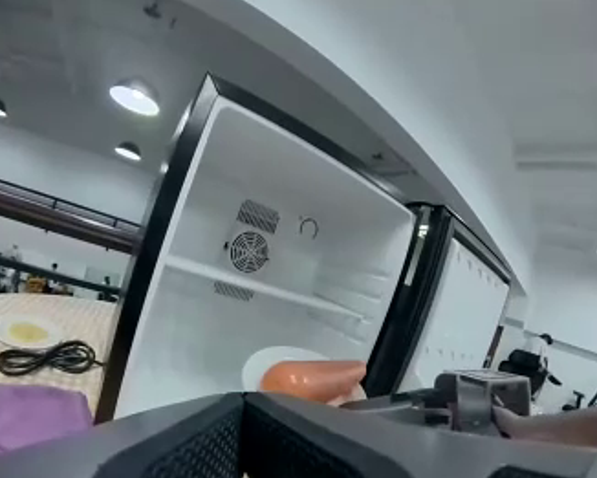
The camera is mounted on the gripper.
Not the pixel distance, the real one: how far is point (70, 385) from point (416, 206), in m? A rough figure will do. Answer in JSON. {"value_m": 0.63}
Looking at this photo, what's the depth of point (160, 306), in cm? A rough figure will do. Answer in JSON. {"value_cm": 43}
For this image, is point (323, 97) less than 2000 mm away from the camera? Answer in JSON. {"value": false}
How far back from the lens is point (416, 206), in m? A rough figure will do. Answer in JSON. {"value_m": 0.45}
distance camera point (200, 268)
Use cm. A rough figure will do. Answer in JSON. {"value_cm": 34}
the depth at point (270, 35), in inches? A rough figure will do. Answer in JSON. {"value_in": 47}
